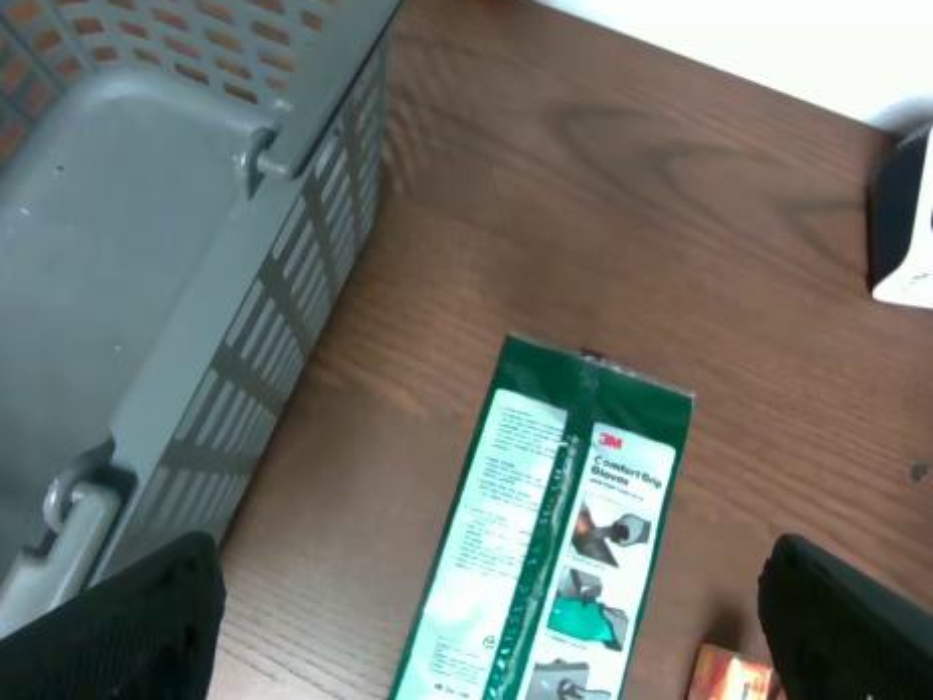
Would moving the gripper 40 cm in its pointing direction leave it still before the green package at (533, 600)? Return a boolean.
False

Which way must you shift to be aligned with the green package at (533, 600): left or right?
Right.

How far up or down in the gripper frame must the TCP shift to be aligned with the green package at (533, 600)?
25.2 cm down.

